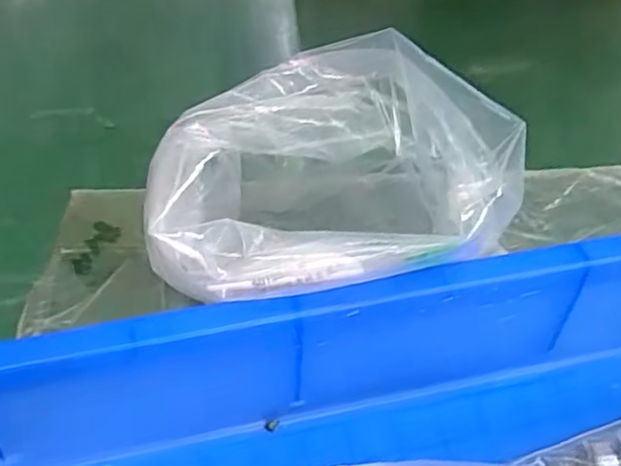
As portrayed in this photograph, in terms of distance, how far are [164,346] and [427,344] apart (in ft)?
0.375

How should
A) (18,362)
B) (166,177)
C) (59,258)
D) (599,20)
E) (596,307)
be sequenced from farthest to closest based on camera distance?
(599,20) → (59,258) → (596,307) → (166,177) → (18,362)

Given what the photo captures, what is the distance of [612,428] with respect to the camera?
280 mm

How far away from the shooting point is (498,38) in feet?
6.213

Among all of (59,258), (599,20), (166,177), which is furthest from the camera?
(599,20)

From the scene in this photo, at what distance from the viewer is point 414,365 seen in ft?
0.987

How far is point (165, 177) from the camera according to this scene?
0.262 metres

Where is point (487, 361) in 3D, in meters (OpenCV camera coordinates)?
(0.081, 0.059, 0.309)

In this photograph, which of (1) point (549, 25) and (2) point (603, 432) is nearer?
(2) point (603, 432)

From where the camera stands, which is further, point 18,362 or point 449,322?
point 449,322

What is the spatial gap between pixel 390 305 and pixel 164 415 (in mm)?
106

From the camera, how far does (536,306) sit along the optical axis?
282mm

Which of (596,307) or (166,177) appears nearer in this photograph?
(166,177)

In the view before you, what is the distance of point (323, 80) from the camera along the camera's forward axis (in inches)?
12.27

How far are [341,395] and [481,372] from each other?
0.067 metres

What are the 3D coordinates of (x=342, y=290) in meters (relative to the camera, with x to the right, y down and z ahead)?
(0.012, 0.022, 0.258)

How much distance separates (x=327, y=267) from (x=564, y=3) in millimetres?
1802

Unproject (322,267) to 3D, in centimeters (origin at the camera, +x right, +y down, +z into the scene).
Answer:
(0.5, 1.3, 25.9)

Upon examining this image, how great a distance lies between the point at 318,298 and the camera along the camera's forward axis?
0.837 ft

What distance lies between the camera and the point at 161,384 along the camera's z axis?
263mm

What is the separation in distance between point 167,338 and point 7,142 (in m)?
1.555

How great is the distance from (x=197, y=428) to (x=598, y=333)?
0.618 feet

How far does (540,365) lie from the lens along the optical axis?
31.8cm
